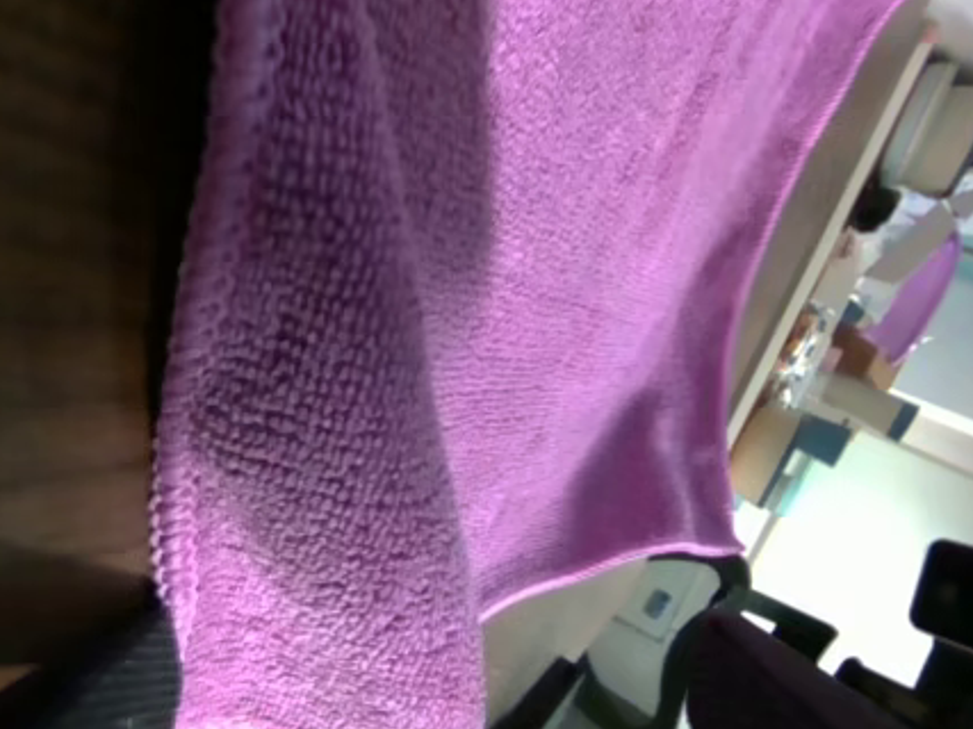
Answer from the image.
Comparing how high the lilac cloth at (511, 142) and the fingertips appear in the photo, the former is higher.
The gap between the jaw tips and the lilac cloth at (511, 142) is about 7 cm.
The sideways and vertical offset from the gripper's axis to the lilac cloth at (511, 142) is 1 cm right and 5 cm up.
